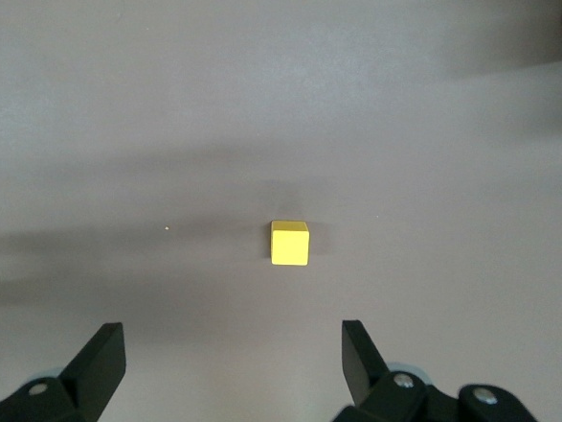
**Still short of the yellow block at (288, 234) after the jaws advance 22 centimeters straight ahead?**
yes

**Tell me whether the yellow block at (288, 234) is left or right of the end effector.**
Should be right.

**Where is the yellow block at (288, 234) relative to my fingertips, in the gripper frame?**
The gripper should go 5.6 centimeters right, 3.7 centimeters down and 34.3 centimeters forward.

